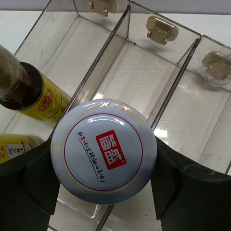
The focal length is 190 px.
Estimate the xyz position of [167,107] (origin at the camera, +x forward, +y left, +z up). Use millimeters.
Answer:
(241, -66, 11)

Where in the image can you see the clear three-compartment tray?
(213,120)

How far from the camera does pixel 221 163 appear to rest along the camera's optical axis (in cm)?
18.6

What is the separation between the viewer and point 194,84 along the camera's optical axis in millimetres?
246

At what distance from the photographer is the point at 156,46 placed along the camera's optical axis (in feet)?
0.787

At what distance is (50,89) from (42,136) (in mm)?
100

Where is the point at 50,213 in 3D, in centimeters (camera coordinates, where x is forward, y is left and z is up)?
(11.0, 3.8, -5.8)

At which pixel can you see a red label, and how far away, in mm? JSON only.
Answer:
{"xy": [103, 151], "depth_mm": 110}

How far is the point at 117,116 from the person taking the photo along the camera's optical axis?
11.0 cm

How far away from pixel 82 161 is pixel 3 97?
67 millimetres

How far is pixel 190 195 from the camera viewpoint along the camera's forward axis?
0.063 metres

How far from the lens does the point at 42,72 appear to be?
249 millimetres

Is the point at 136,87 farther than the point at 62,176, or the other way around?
the point at 136,87

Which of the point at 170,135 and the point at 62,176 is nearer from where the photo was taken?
the point at 62,176

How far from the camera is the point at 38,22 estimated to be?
197mm

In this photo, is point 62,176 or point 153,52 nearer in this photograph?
point 62,176

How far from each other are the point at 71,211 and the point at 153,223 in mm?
96

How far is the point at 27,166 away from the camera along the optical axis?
0.267 ft

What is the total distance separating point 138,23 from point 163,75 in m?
0.071
